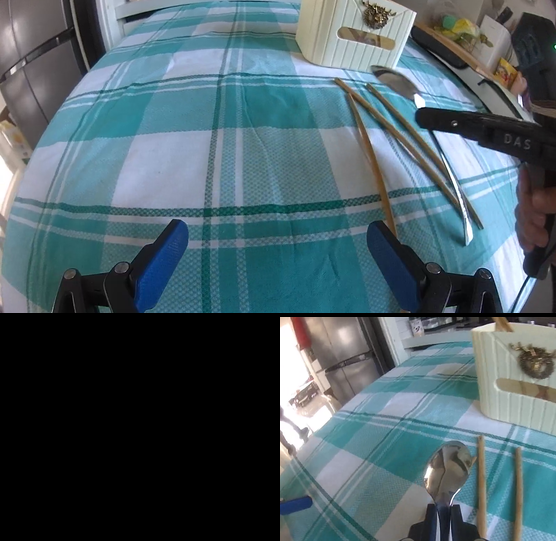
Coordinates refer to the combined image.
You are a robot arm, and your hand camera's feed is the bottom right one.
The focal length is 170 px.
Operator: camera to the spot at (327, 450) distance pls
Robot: Roughly 314 millimetres
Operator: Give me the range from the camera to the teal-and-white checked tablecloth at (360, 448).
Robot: Roughly 273 millimetres
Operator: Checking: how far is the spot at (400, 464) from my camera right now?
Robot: Roughly 216 millimetres
